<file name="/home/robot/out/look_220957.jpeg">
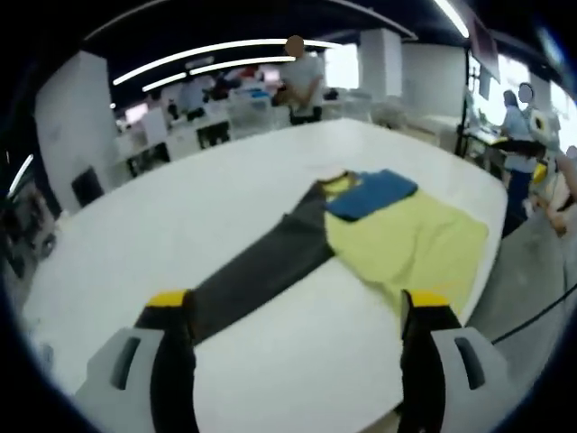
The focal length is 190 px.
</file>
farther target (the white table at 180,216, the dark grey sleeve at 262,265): The white table.
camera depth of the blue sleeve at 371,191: 0.46 metres.
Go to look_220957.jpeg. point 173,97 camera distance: 4.19 metres.
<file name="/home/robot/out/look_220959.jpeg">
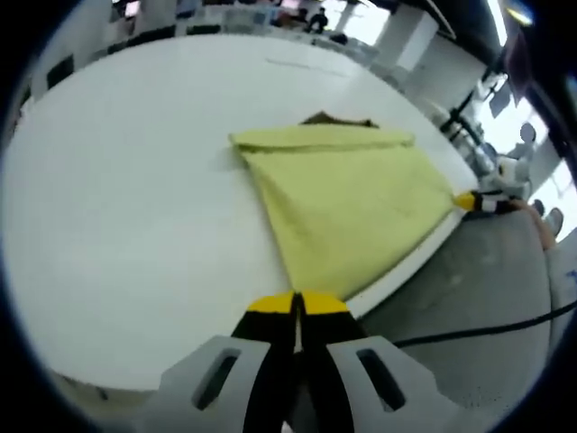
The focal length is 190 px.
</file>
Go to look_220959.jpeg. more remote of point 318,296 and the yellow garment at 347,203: The yellow garment at 347,203.
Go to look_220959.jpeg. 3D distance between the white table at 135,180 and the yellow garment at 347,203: 0.21 metres.
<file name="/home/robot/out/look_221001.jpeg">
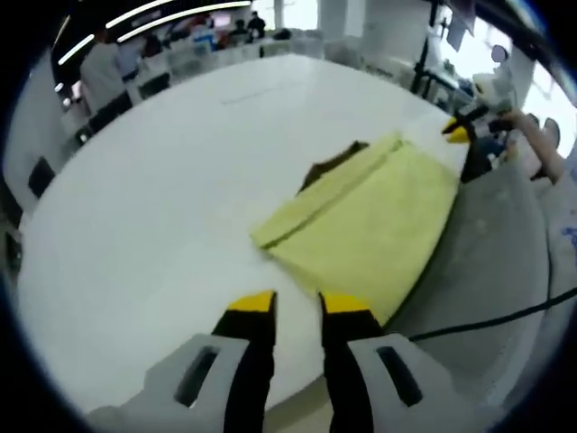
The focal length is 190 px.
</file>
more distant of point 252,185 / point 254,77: Point 254,77.
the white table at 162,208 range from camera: 0.26 metres.
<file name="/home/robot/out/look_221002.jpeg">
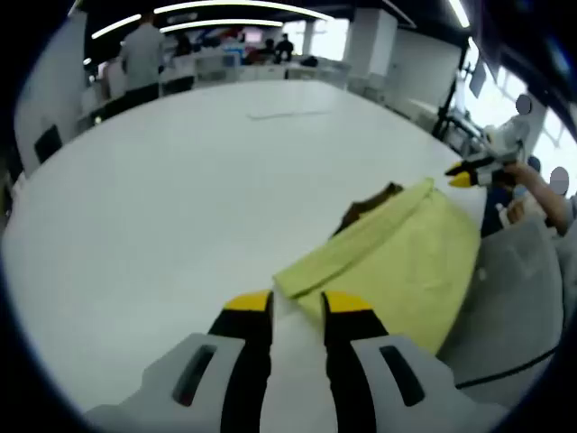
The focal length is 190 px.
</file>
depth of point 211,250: 0.19 metres.
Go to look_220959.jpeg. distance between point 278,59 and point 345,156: 0.45 metres.
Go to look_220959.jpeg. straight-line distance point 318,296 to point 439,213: 0.26 metres.
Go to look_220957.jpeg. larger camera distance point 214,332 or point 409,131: Point 409,131.
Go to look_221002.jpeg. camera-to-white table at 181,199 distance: 0.24 metres.
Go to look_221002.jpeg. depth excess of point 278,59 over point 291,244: 1.81 metres.
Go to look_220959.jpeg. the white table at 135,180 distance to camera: 0.14 metres.
